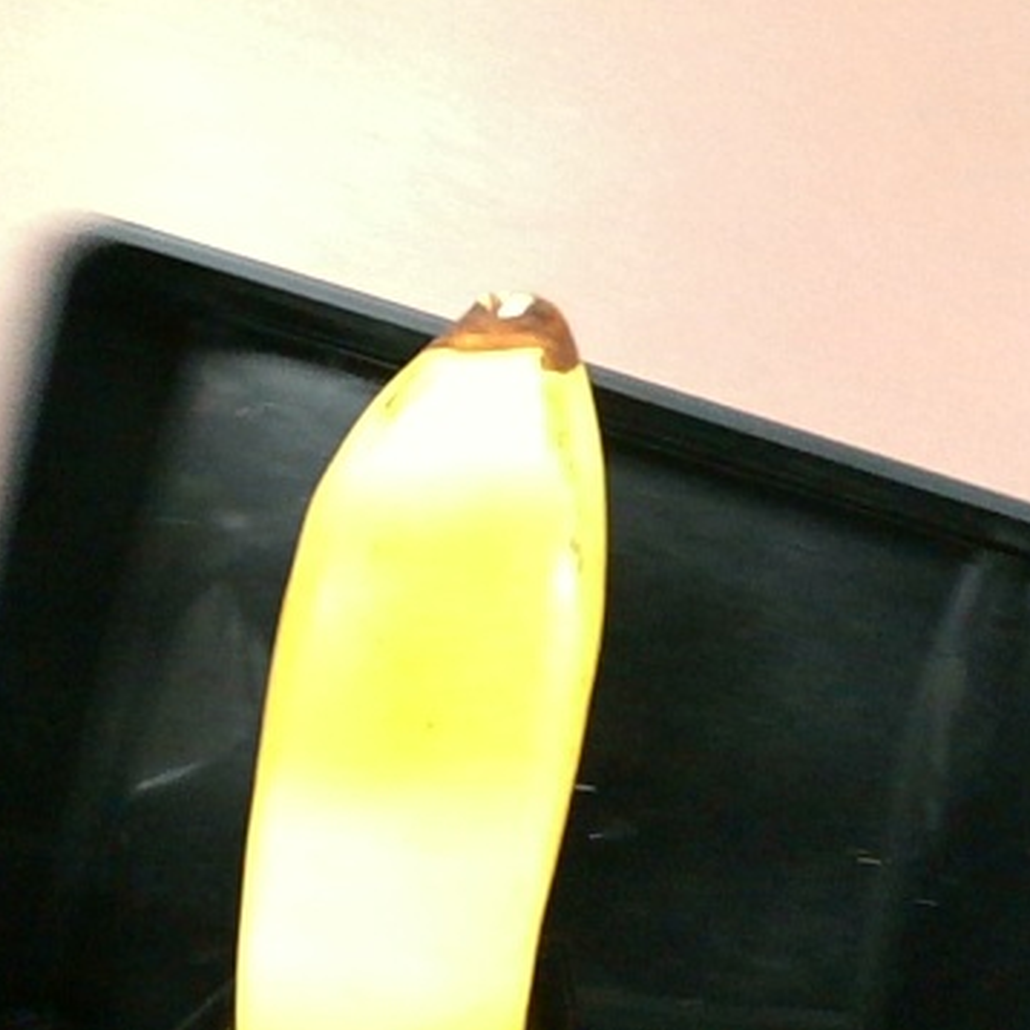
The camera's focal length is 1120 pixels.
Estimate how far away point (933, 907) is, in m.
0.339
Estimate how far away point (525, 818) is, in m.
0.114
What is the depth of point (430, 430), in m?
0.115
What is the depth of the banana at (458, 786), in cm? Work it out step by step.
Actual size ≈ 3.3 cm
Endpoints: (258, 756), (568, 804)
Size in the image = sqrt((568 - 258)^2 + (804 - 756)^2) = 314 px
Distance from the camera = focal length * actual size / size in the image = 1120 * 3.3 / 314 = 11.8 cm
